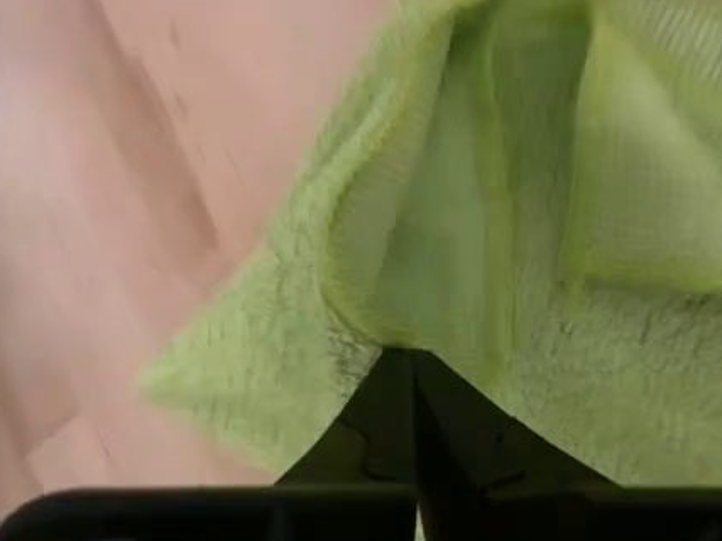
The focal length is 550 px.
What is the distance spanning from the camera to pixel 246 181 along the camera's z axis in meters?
0.171

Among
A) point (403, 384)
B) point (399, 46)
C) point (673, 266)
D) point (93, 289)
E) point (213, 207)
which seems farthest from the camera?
point (93, 289)

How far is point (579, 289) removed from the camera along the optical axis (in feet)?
0.406

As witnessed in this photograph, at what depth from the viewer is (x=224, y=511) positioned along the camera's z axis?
3.6 centimetres

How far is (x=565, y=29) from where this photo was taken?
0.415 feet

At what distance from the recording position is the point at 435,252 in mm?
132

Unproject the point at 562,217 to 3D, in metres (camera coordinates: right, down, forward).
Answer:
(0.046, -0.012, 0.126)

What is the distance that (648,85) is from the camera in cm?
11.5

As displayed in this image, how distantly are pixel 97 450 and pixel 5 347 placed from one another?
6.3cm

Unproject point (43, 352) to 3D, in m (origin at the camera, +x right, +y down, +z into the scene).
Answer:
(-0.125, 0.032, 0.217)

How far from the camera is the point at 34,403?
22.1 cm

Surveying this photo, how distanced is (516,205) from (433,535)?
0.077 metres

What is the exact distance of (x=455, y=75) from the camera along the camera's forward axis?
0.133 m

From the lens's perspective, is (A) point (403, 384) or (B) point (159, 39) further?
(B) point (159, 39)

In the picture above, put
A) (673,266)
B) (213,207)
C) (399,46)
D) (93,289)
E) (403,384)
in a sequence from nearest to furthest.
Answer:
(403,384), (673,266), (399,46), (213,207), (93,289)

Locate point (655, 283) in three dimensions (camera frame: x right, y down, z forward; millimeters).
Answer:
(62, 3, 115)

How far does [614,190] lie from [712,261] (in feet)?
0.077

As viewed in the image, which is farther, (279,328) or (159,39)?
(159,39)

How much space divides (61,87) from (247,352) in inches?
5.07

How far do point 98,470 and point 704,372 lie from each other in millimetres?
201

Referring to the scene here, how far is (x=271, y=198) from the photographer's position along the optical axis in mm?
167

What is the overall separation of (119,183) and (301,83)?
0.079 m

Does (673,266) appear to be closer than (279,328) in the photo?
Yes
